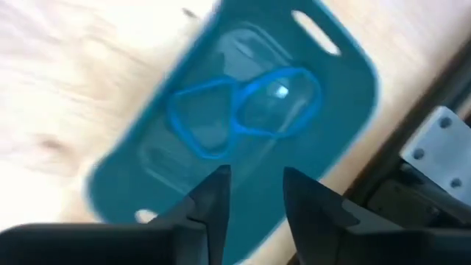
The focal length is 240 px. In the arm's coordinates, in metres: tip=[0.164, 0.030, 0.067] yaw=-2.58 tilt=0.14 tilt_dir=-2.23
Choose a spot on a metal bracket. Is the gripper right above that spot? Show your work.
Metal bracket: at (436, 152)
Spot straight below the gripper: (237, 127)
Offset right in the image ≈ 0.161 m
Offset up in the image ≈ -0.021 m
Image right, in the arm's axes = (cos(yaw), sin(yaw)) = (cos(-2.58), sin(-2.58)) = (-0.846, -0.533)
Image up, in the arm's axes = (-sin(yaw), cos(yaw)) = (0.533, -0.846)
Move = offset right * image right + offset up * image up = 0.161 * (-0.846, -0.533) + (-0.021) * (0.533, -0.846) = (-0.147, -0.068) m
Target = tip + move = (0.164, 0.030) + (-0.147, -0.068) = (0.017, -0.038) m
Distance to move = sqrt((-0.147)^2 + (-0.068)^2) = 0.162 m
Lined up (within 0.02 m)? 0.162 >= 0.02, so no
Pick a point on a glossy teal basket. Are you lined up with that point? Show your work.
Glossy teal basket: at (262, 105)
Spot straight below the gripper: (237, 127)
Offset right in the image ≈ 0.018 m
Offset up in the image ≈ 0.016 m
Image right, in the arm's axes = (cos(yaw), sin(yaw)) = (cos(-2.58), sin(-2.58)) = (-0.846, -0.533)
Image up, in the arm's axes = (-sin(yaw), cos(yaw)) = (0.533, -0.846)
Move = offset right * image right + offset up * image up = 0.018 * (-0.846, -0.533) + 0.016 * (0.533, -0.846) = (-0.007, -0.023) m
Target = tip + move = (0.164, 0.030) + (-0.007, -0.023) = (0.157, 0.007) m
Distance to move = sqrt((-0.007)^2 + (-0.023)^2) = 0.024 m
Lined up (within 0.02 m)? 0.024 >= 0.02, so no
